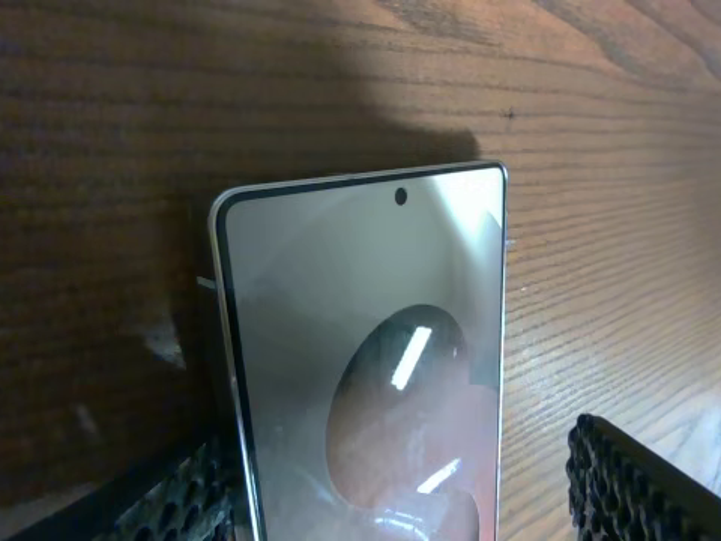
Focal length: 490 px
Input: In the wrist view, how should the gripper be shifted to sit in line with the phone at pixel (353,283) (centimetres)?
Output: You'd go 0.9 cm left and 3.1 cm up.
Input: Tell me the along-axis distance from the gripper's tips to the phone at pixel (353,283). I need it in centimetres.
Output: Close to 0.9 cm.
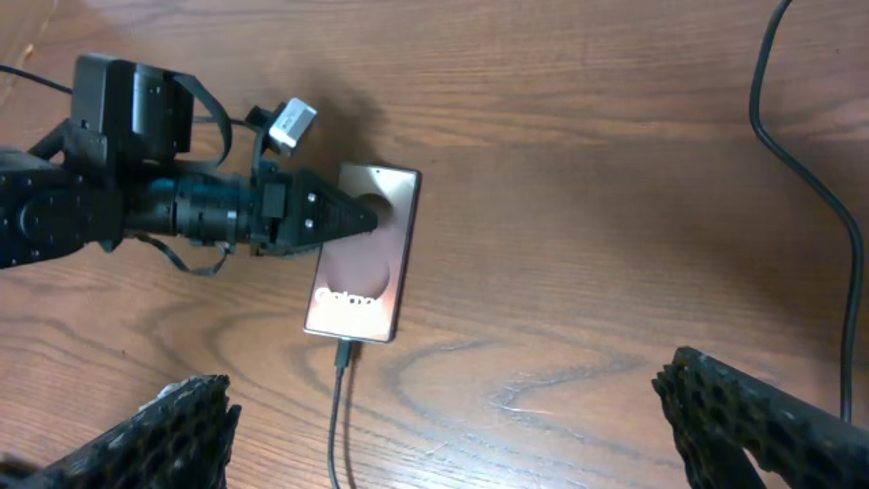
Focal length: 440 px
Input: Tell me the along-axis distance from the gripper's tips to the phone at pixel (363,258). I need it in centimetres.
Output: Close to 29.8 cm.
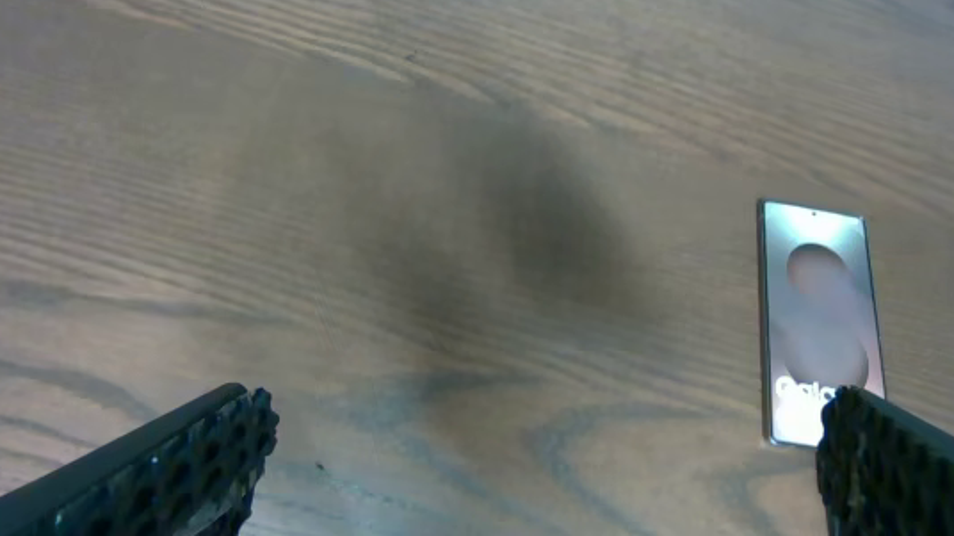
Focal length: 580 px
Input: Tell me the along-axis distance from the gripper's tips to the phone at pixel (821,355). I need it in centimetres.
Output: Close to 22.1 cm.
